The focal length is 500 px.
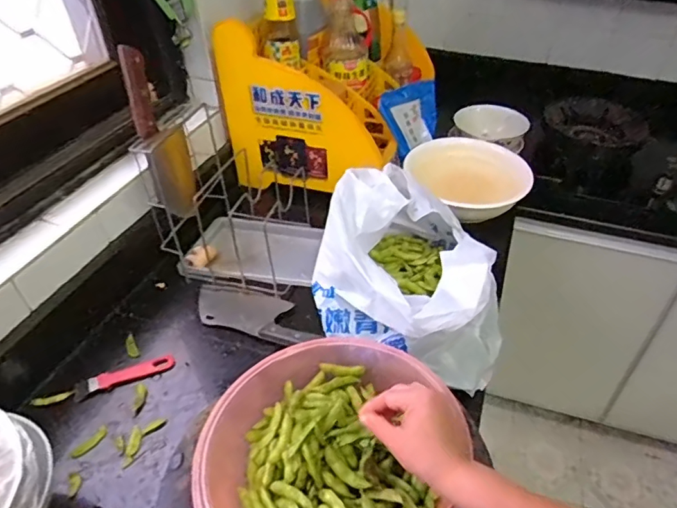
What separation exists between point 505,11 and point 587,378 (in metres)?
1.147

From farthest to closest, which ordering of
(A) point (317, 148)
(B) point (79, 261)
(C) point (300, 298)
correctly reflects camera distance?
(A) point (317, 148) > (C) point (300, 298) > (B) point (79, 261)

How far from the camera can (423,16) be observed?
1527 mm

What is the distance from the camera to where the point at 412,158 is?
1.030 m

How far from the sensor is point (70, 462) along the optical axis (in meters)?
0.655

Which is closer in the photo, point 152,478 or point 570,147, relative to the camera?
point 152,478

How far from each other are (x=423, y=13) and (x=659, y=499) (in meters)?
1.592

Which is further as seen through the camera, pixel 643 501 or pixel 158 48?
pixel 643 501

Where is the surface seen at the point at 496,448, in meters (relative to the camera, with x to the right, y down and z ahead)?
(0.457, 0.556, 1.401)

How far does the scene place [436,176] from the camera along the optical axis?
101.9 cm

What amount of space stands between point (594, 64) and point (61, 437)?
1572mm

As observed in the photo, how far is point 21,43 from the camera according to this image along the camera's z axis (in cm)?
85.5

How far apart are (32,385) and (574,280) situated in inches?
48.59

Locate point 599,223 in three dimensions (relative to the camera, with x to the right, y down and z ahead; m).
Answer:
(0.559, -0.065, 1.009)

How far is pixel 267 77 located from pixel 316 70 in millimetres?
186

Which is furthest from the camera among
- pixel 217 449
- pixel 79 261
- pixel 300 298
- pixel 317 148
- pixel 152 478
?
pixel 317 148

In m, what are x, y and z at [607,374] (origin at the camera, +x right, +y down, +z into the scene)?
(0.821, 0.366, 1.447)

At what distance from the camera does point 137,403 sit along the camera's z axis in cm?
69.9

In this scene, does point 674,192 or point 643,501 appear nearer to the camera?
point 674,192

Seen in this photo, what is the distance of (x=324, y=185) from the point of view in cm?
103.1

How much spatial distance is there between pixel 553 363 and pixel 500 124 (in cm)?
81.1

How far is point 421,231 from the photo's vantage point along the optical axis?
0.886m

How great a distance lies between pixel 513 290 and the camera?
1.485 m
